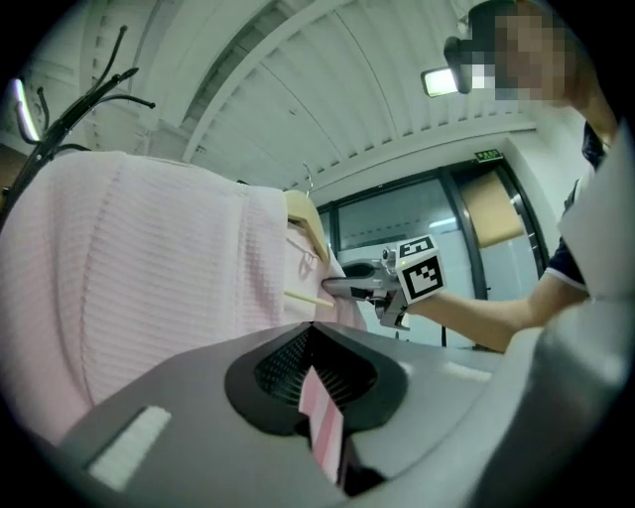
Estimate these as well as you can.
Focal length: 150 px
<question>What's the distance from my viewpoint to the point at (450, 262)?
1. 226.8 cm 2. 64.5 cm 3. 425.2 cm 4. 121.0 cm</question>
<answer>4. 121.0 cm</answer>
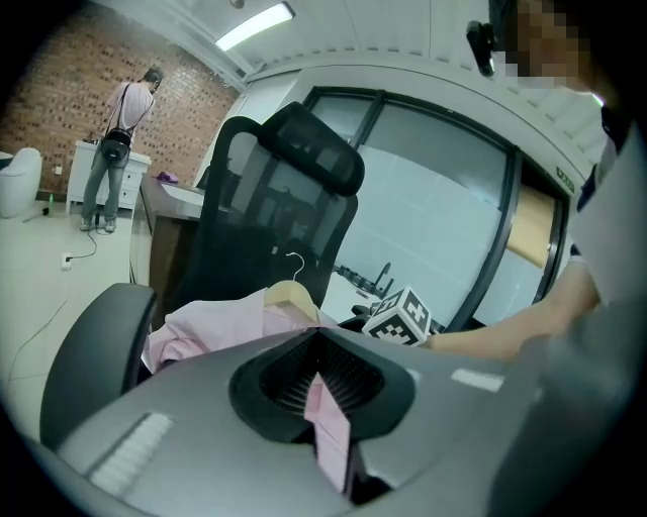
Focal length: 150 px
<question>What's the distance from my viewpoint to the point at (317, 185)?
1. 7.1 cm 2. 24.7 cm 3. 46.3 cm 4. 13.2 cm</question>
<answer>3. 46.3 cm</answer>
